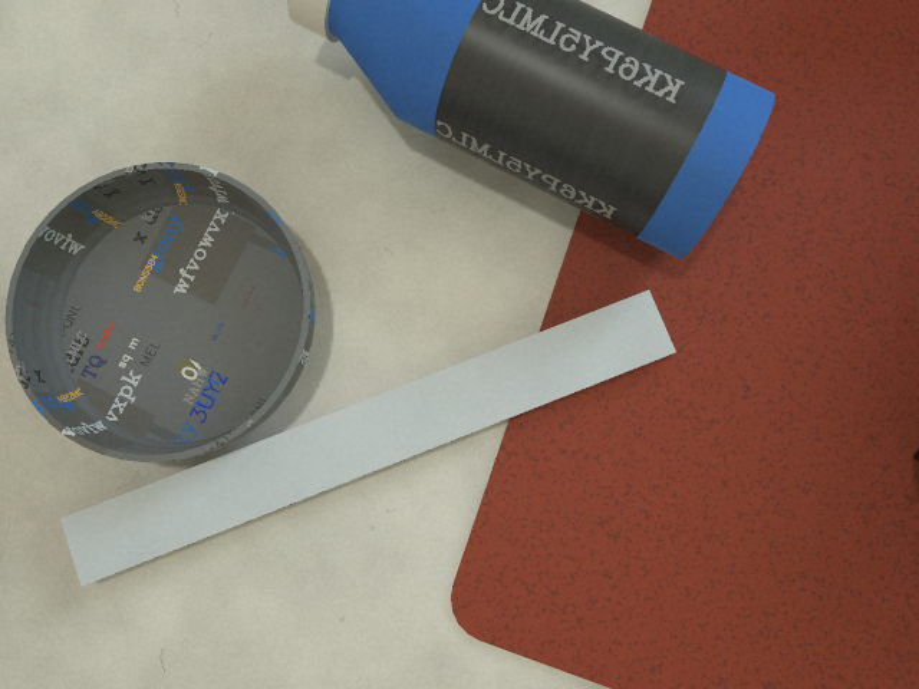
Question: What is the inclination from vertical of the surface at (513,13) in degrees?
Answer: 83°

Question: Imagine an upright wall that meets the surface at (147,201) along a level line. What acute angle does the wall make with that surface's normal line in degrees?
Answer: 69°

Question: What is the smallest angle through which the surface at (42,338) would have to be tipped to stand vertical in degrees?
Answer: 13°

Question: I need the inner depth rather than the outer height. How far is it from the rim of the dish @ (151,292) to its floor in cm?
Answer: 2 cm

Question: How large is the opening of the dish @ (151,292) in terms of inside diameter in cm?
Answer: 9 cm

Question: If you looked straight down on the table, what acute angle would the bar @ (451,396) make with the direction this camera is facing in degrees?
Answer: 69°

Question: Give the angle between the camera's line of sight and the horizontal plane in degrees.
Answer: 82°

